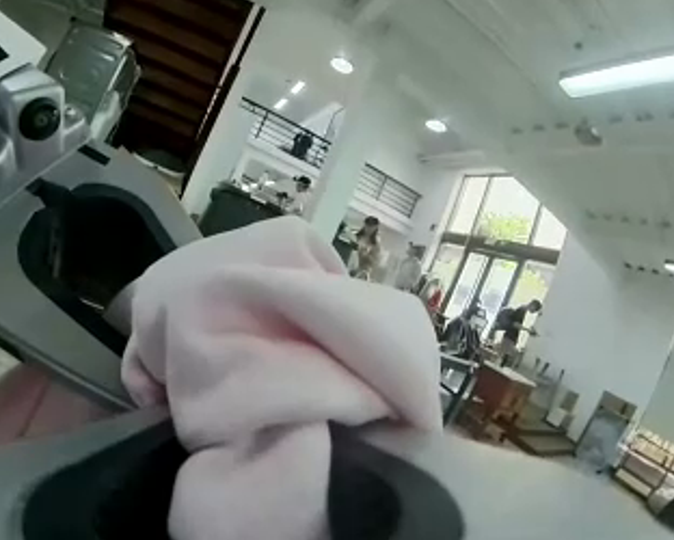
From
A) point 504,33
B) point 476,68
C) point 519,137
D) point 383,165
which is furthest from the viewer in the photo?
point 383,165

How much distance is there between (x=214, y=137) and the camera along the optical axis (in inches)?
83.78

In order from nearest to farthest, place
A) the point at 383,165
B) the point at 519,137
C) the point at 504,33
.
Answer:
the point at 504,33 → the point at 519,137 → the point at 383,165

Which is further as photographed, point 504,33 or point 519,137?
point 519,137

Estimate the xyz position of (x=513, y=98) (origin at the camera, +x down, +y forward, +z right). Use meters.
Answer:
(-1.359, 2.473, 1.522)

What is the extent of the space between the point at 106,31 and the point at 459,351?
375.0 cm

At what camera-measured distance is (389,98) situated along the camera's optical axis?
2.316 m

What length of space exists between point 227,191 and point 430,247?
5.230 meters

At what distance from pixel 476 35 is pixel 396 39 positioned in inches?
23.58

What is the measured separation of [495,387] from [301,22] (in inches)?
155.70

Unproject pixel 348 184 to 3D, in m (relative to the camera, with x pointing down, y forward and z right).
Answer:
(-0.601, 2.298, 0.096)

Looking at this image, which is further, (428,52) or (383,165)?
(383,165)

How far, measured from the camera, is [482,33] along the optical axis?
190.1 centimetres

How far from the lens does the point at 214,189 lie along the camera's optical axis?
2.299m

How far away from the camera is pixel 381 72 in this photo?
2.237m

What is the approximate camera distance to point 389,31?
2173 millimetres

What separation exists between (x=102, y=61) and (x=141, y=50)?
3.018ft

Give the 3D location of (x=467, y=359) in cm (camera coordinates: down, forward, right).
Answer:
(79.8, 294.7, 118.3)

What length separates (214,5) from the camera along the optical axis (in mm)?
2042

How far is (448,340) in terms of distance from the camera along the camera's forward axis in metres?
2.945

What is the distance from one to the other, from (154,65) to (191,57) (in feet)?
1.361

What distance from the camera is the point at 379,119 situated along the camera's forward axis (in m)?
2.311
